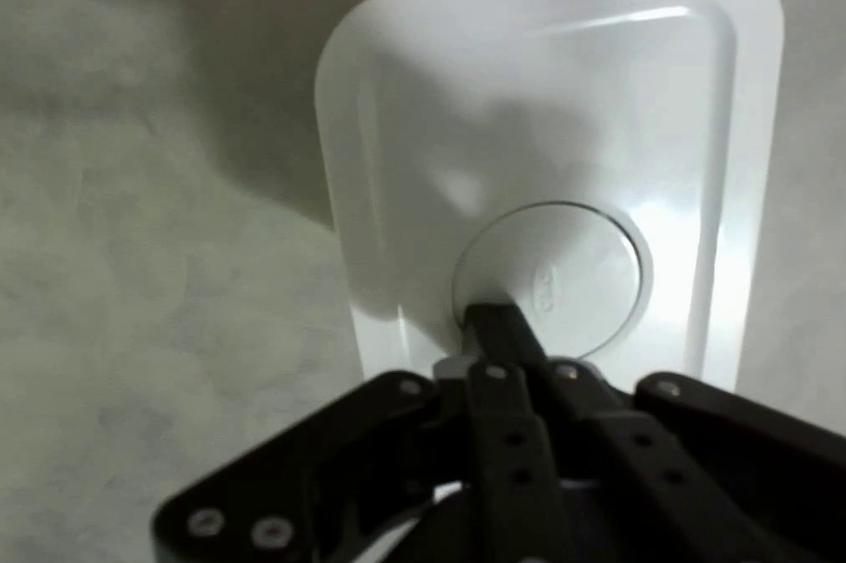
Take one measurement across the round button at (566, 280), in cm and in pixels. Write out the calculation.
Actual size ≈ 4.9 cm
Edges: (475, 240), (635, 310)
Size in pixels = √((635 − 475)² + (310 − 240)²) = 175 px
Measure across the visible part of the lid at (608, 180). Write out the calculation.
Actual size ≈ 10.9 cm
Edges: (326, 178), (766, 182)
Size in pixels = √((766 − 326)² + (182 − 178)²) = 440 px
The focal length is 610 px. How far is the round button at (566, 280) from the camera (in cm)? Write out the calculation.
Distance = focal length × actual size ÷ size in pixels = 610 × 4.9 ÷ 175 = 17.1 cm
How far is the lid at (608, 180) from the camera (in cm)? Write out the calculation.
Distance = focal length × actual size ÷ size in pixels = 610 × 10.9 ÷ 440 = 15.1 cm
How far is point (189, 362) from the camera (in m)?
0.374
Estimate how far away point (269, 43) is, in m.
0.288
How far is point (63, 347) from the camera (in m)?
0.368
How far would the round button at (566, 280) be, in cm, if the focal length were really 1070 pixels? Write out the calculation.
Distance = focal length × actual size ÷ size in pixels = 1070 × 4.9 ÷ 175 = 30.0 cm
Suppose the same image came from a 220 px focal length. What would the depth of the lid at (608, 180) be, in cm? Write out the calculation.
Distance = focal length × actual size ÷ size in pixels = 220 × 10.9 ÷ 440 = 5.5 cm
